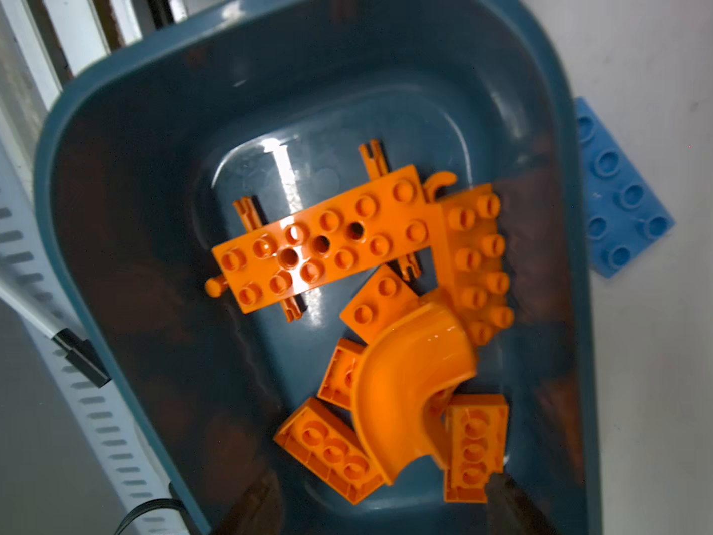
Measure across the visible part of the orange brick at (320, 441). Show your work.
Real size ≈ 6.2 cm
Opposite edges: (291, 415), (374, 490)
Size in the image = √((374 − 291)² + (490 − 415)²) = 112 px
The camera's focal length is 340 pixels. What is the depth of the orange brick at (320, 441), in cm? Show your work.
Depth = focal length × real size ÷ size in the image = 340 × 6.2 ÷ 112 = 18.8 cm
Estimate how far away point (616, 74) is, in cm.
13.7
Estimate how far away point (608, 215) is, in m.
0.137
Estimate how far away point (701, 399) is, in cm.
18.2
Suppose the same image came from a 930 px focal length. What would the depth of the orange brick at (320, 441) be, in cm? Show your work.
Depth = focal length × real size ÷ size in the image = 930 × 6.2 ÷ 112 = 51.5 cm
